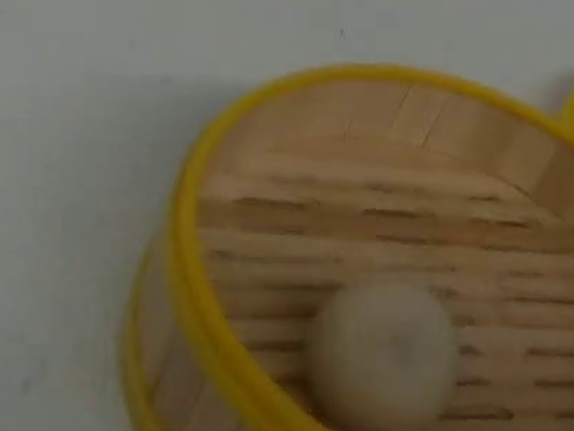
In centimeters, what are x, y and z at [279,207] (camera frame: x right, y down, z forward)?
(-0.2, -0.3, 43.7)

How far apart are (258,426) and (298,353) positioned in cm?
5.8

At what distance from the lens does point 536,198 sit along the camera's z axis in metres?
0.49

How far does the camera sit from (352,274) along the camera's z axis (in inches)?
16.79

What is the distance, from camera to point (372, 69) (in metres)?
0.46

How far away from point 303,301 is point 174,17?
17.6 centimetres

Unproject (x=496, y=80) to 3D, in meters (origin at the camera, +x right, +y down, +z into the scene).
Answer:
(0.099, -0.065, 0.599)

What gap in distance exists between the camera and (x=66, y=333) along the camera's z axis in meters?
0.41

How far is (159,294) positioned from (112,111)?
0.13 metres

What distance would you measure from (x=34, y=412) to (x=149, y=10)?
7.96 inches

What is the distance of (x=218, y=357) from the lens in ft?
1.14

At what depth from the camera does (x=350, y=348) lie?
0.39 metres

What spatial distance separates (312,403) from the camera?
1.286 feet

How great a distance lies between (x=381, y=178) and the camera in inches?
18.35

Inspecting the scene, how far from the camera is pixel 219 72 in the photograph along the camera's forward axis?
0.53 meters

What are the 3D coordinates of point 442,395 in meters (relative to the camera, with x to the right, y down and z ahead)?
(0.048, 0.056, 0.392)

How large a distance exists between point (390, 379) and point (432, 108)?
0.14 m
